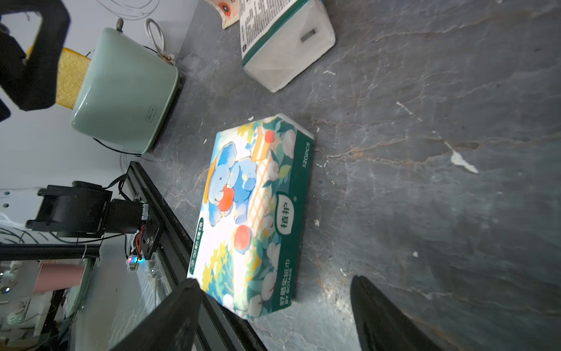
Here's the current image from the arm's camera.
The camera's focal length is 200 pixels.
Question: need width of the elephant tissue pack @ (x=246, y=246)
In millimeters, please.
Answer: 95 mm

